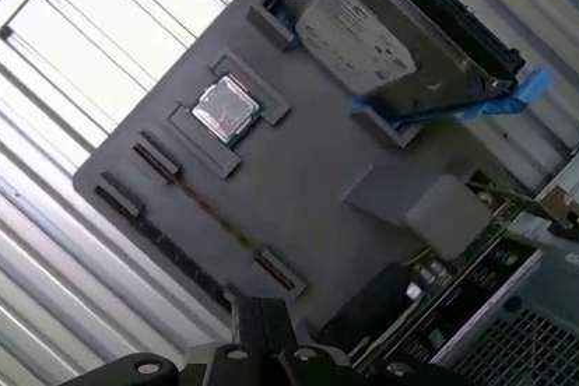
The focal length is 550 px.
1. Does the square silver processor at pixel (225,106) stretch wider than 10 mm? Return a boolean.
True
